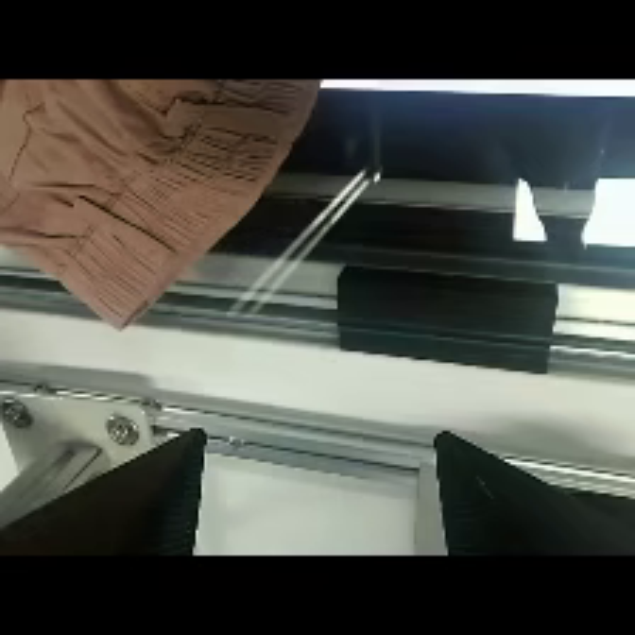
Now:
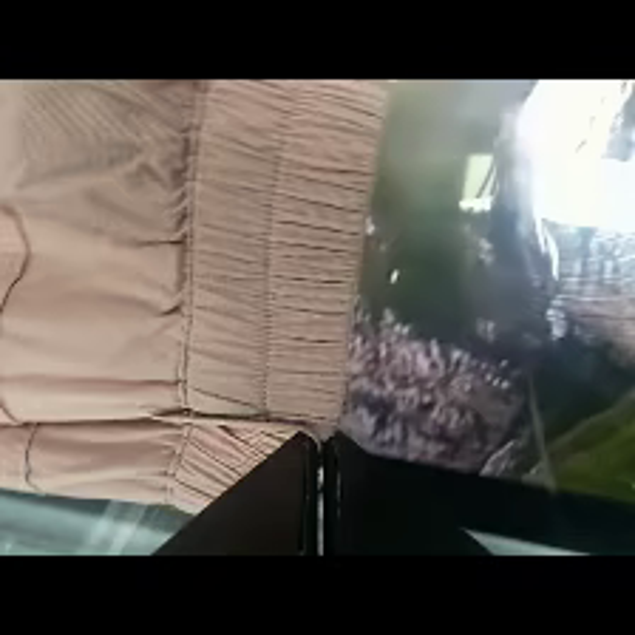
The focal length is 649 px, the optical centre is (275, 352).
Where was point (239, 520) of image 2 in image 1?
on the gripper
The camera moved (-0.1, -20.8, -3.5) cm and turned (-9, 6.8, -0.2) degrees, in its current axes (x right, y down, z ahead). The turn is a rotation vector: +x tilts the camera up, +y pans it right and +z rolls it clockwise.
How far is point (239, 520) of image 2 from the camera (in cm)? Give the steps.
In image 1: it moves with the camera, so can't triangulate
Depth ~ 11.0 cm
